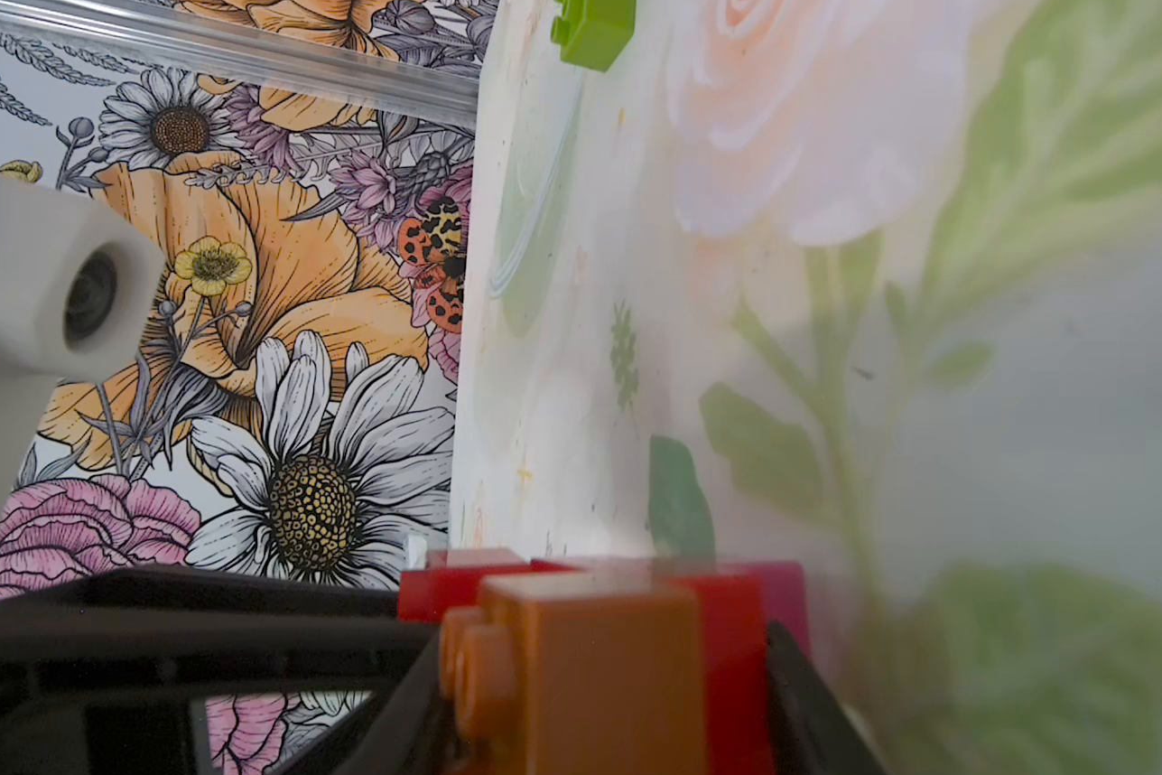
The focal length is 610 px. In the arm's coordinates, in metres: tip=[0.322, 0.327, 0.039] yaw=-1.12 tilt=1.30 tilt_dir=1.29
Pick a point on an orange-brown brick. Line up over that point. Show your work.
Orange-brown brick: at (593, 678)
Spot straight below the gripper: (805, 624)
Offset right in the image: about 0.026 m (measured parallel to the ground, though from here the point appears left of the landing spot)
Offset up in the image: about 0.004 m
Image right, in the arm's axes = (cos(yaw), sin(yaw)) = (cos(-1.12), sin(-1.12)) = (0.436, -0.900)
Image up, in the arm's axes = (-sin(yaw), cos(yaw)) = (0.900, 0.436)
Move = offset right * image right + offset up * image up = 0.026 * (0.436, -0.900) + 0.004 * (0.900, 0.436) = (0.015, -0.022) m
Target = tip + move = (0.322, 0.327) + (0.015, -0.022) = (0.337, 0.305) m
Distance to move = sqrt(0.015^2 + (-0.022)^2) = 0.027 m
Lined up before the move (within 0.02 m)? 0.027 >= 0.02, so no
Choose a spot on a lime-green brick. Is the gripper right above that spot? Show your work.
Lime-green brick: at (598, 4)
Spot straight below the gripper: (805, 624)
Offset right in the image: about -0.083 m
Offset up in the image: about 0.176 m
Image right, in the arm's axes = (cos(yaw), sin(yaw)) = (cos(-1.12), sin(-1.12)) = (0.436, -0.900)
Image up, in the arm's axes = (-sin(yaw), cos(yaw)) = (0.900, 0.436)
Move = offset right * image right + offset up * image up = -0.083 * (0.436, -0.900) + 0.176 * (0.900, 0.436) = (0.122, 0.151) m
Target = tip + move = (0.322, 0.327) + (0.122, 0.151) = (0.444, 0.478) m
Distance to move = sqrt(0.122^2 + 0.151^2) = 0.194 m
Lined up (within 0.02 m)? 0.194 >= 0.02, so no
